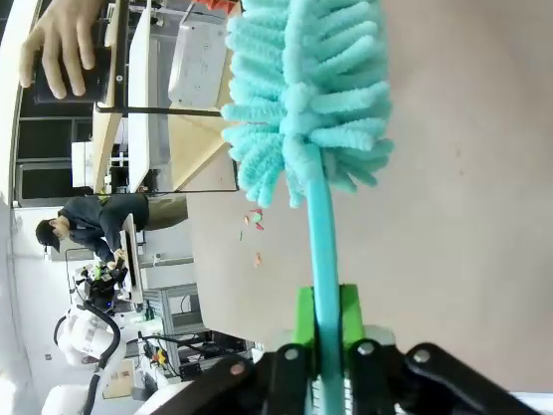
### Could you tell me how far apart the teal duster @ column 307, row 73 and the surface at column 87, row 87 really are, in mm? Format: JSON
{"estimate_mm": 389}

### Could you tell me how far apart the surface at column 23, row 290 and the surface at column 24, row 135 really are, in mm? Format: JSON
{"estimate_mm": 2690}

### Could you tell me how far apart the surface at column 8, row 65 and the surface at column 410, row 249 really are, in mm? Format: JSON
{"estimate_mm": 6453}

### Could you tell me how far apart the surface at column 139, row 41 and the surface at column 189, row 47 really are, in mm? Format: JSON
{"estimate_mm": 2001}

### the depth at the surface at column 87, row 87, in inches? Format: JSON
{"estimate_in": 16.2}

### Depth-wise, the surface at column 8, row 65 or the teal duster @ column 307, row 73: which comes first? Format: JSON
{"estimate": "teal duster @ column 307, row 73"}

